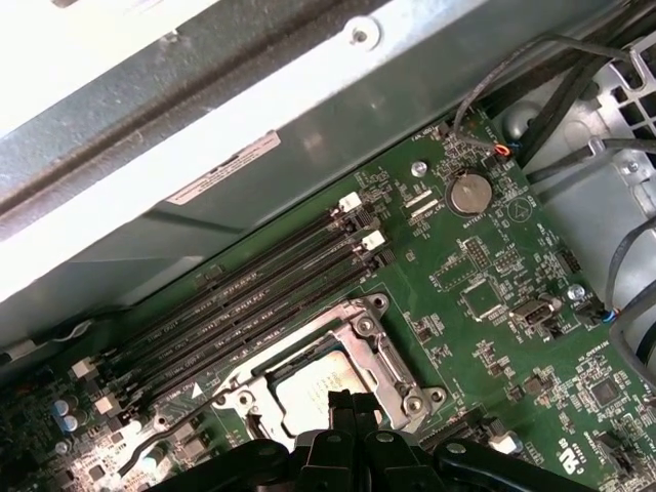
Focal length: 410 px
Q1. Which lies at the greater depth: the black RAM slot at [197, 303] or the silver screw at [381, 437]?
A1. the black RAM slot

